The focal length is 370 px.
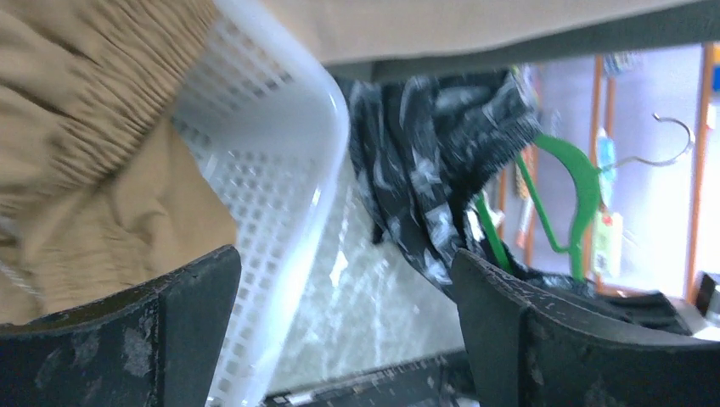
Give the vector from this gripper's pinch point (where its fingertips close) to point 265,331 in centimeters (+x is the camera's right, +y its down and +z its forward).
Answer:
(-4.9, 5.7, 6.7)

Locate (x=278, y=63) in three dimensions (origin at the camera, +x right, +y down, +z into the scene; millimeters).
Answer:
(-49, -88, 224)

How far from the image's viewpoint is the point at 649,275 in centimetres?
73.5

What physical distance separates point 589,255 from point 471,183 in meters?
0.375

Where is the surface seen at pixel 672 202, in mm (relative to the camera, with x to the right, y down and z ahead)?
(607, -7, 702)

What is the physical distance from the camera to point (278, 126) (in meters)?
0.267

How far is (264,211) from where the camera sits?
24.9 centimetres

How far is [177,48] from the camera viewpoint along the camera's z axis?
0.522 feet

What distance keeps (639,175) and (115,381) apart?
34.45 inches

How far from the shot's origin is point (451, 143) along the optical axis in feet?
1.486

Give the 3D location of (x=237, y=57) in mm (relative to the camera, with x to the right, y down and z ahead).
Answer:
(-75, -92, 225)

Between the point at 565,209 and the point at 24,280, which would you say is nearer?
the point at 24,280

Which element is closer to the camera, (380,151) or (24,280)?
(24,280)

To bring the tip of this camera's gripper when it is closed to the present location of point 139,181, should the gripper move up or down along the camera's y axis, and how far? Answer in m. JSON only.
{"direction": "up", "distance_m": 0.030}

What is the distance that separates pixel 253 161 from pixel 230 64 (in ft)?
0.229

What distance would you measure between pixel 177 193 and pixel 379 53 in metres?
0.138

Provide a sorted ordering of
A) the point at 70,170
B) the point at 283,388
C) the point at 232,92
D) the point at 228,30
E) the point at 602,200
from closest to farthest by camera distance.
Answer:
1. the point at 70,170
2. the point at 228,30
3. the point at 232,92
4. the point at 283,388
5. the point at 602,200

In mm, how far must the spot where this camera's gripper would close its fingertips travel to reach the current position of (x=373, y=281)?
310

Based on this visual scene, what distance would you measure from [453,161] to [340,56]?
27.7cm

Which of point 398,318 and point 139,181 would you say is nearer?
point 139,181

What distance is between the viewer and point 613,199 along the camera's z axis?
2.425 ft

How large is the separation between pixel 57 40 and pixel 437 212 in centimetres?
38.0

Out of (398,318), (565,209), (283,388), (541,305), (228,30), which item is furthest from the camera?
(565,209)

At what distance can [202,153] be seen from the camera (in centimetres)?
28.2

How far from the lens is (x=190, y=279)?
10.5 centimetres

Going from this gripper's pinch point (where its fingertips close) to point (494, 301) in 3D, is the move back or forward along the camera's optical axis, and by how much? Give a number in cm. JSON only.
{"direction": "back", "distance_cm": 5.0}

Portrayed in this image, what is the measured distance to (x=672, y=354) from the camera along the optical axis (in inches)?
1.78
